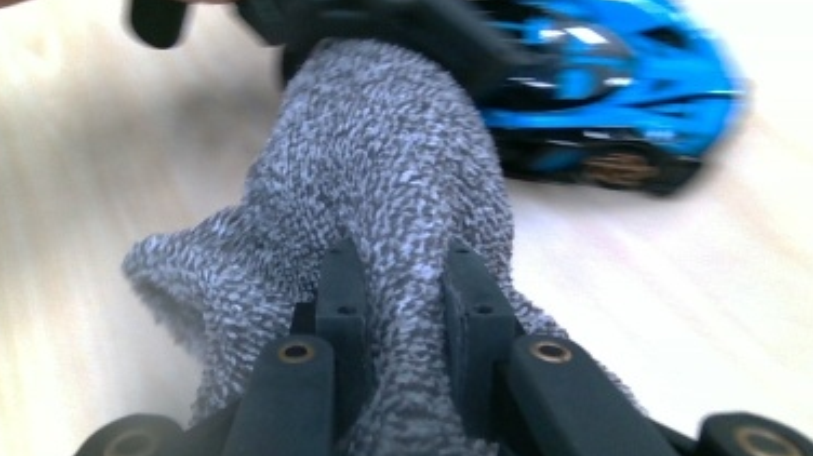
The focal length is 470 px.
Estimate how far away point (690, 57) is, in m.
0.149
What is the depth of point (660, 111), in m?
0.143
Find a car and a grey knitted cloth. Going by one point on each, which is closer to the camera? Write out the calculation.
Car: pixel (610, 115), depth ≈ 14.2 cm
Grey knitted cloth: pixel (375, 171), depth ≈ 8.8 cm
Compare the depths: 8.8 < 14.2
Answer: grey knitted cloth
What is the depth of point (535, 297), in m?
0.147
